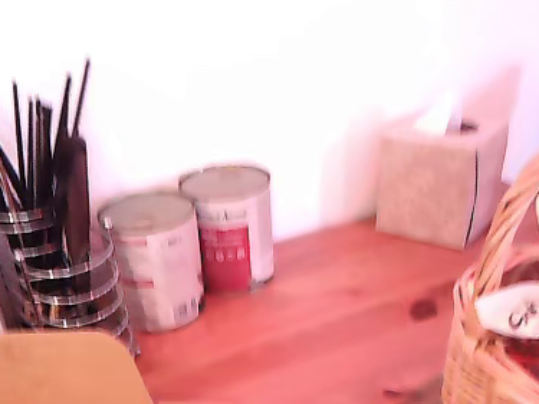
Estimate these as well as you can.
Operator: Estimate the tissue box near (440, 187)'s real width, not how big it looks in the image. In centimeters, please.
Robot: Roughly 13.6 cm.
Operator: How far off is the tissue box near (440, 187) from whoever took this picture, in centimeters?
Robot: Approximately 73.3 cm.
